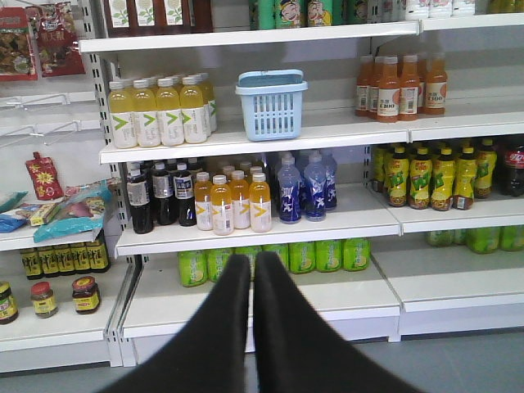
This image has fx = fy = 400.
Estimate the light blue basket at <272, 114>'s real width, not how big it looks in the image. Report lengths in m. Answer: 0.169 meters wide.
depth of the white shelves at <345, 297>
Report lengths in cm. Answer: Somewhere near 135.5 centimeters.
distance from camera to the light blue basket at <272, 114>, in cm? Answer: It's about 111.8 centimeters away.
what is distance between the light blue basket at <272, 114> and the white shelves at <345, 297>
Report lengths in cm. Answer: Looks like 67.1 centimeters.
